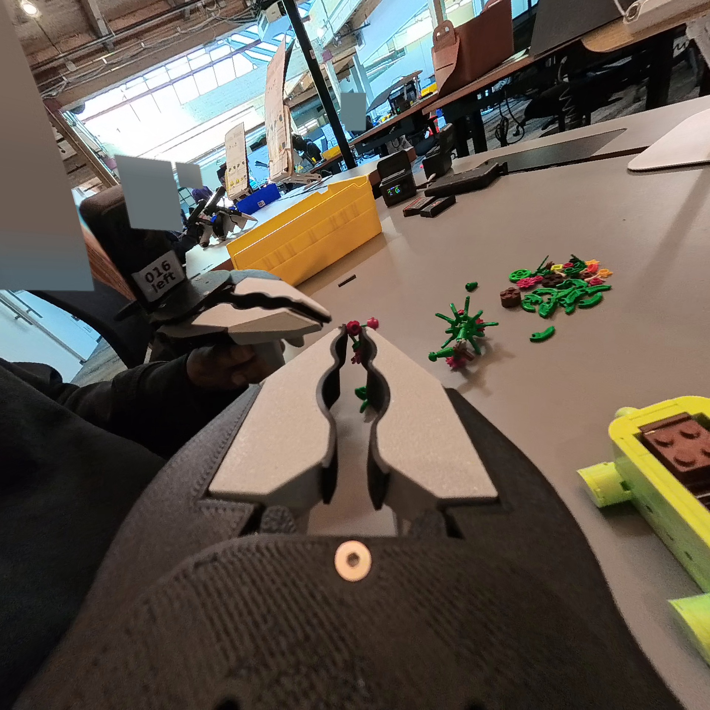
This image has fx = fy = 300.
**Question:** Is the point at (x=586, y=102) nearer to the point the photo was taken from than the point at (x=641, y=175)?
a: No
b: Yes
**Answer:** a: No

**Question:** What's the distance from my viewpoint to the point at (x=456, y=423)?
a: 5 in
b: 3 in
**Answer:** b: 3 in

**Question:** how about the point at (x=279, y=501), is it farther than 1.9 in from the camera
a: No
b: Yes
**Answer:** b: Yes

